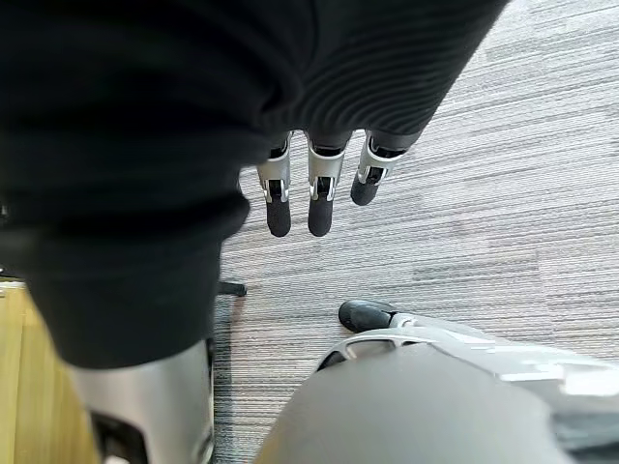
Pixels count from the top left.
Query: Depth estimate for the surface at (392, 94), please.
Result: 7 centimetres
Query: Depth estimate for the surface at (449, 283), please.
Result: 51 centimetres
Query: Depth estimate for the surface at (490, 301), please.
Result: 49 centimetres
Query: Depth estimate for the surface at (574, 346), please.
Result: 44 centimetres
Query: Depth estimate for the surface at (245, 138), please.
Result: 5 centimetres
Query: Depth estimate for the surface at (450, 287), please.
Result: 51 centimetres
